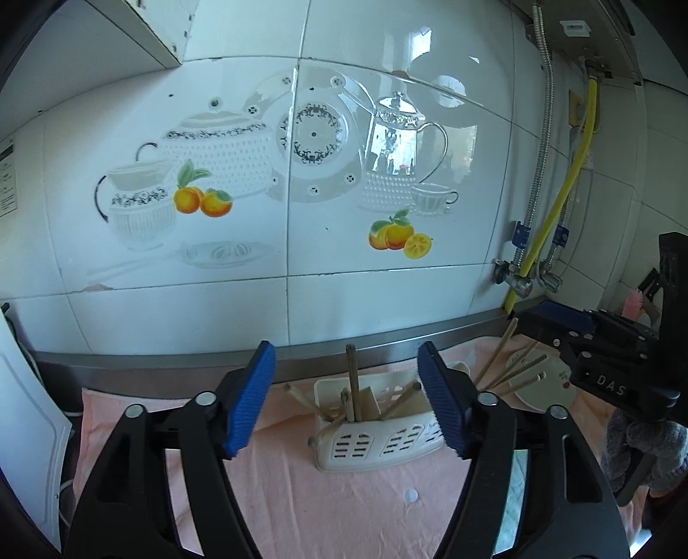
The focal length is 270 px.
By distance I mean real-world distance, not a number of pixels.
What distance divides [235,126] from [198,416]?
0.825 ft

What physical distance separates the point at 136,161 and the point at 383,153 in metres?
0.276

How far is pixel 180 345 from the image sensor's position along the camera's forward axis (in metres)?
0.301

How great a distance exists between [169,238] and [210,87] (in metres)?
0.166

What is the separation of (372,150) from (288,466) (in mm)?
416

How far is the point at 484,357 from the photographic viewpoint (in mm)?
483

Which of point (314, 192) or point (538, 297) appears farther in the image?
point (538, 297)

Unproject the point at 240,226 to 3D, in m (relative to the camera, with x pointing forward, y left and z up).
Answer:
(0.265, 0.114, 0.055)

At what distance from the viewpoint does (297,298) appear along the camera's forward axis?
0.330 meters

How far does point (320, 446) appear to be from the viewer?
0.860ft

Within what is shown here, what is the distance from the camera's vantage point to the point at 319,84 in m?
0.220

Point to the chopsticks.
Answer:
(353, 383)

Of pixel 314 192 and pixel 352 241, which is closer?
pixel 314 192

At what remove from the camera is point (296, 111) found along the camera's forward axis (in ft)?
0.746

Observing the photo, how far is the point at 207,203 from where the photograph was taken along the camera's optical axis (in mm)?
240

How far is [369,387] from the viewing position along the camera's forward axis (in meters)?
0.292

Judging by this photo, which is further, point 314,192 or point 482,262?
point 482,262

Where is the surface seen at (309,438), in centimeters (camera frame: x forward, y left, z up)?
(33.4, 5.4, -23.5)
